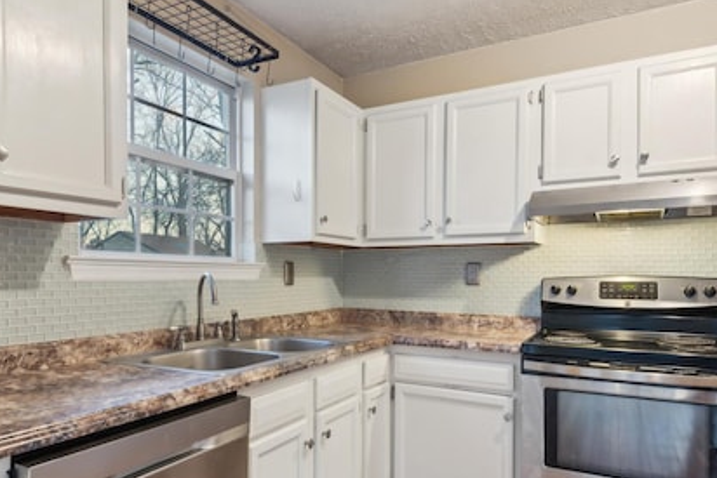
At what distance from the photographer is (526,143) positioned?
2469 millimetres

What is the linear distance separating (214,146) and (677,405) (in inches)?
88.3

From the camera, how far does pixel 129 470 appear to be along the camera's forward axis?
1.12 m

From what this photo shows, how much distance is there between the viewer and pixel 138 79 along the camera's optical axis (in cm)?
210

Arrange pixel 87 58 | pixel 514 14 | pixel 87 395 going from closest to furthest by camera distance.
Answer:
pixel 87 395
pixel 87 58
pixel 514 14

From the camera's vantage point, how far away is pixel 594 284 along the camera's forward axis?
242 centimetres

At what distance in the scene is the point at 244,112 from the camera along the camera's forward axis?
2605mm

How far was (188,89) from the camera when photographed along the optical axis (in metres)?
2.35

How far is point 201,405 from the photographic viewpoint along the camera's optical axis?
4.50 ft

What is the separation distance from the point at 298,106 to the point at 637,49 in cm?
168

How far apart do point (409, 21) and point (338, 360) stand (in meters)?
1.75

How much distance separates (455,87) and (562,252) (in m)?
1.13

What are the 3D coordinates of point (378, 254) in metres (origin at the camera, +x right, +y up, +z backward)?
(0.12, -0.10, -3.13)

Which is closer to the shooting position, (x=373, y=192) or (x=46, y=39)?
(x=46, y=39)

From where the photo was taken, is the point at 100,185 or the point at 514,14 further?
the point at 514,14

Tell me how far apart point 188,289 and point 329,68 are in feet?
5.76

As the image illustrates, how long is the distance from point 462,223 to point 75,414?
6.44ft

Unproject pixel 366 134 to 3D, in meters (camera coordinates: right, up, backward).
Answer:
(0.04, 0.57, -2.89)

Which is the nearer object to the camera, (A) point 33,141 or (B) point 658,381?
(A) point 33,141

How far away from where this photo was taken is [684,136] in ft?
7.08

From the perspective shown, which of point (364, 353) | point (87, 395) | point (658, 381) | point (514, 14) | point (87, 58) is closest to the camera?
point (87, 395)

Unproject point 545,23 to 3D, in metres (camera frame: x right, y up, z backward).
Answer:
(0.95, 1.09, -2.69)

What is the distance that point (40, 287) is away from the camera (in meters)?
1.61
